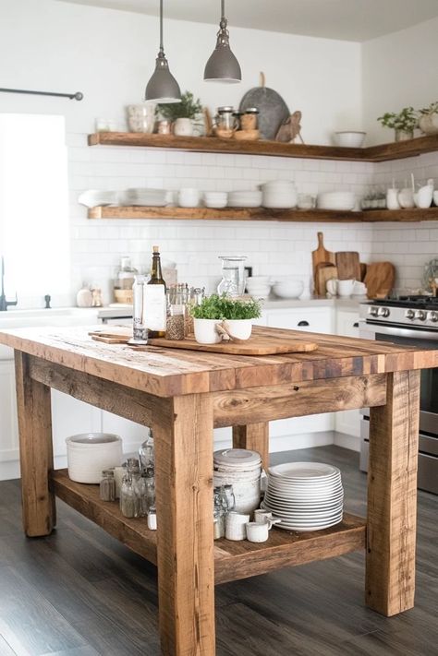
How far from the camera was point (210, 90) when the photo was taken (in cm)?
661

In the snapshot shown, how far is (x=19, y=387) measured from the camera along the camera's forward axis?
4.43 m

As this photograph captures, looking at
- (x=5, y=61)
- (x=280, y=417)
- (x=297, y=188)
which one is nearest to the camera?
(x=280, y=417)

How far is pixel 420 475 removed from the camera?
17.4 ft

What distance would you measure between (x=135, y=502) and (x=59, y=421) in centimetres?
197

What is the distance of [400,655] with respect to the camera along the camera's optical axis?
3.11 meters

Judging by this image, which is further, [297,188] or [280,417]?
[297,188]

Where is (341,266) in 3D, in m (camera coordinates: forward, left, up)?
(7.25, -1.00, 0.50)

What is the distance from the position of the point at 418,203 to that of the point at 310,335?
287 centimetres

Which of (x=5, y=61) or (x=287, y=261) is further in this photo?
(x=287, y=261)

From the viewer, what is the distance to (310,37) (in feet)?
23.0

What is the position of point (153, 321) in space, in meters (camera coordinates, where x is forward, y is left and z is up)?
(3.67, 0.27, 0.03)

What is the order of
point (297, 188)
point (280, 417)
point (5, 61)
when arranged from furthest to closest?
point (297, 188)
point (5, 61)
point (280, 417)

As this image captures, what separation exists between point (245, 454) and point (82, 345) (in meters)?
0.83

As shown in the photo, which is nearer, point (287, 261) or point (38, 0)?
point (38, 0)

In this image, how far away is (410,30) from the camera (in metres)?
6.72

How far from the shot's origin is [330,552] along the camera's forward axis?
11.4ft

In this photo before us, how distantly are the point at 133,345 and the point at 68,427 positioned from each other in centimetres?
206

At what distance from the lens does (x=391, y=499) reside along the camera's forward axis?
11.1ft

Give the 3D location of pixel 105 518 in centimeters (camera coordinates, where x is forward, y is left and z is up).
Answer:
(375, 48, -81)

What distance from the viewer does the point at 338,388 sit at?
3260 millimetres

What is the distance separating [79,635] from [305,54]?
5.10m

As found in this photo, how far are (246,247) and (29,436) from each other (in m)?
2.92
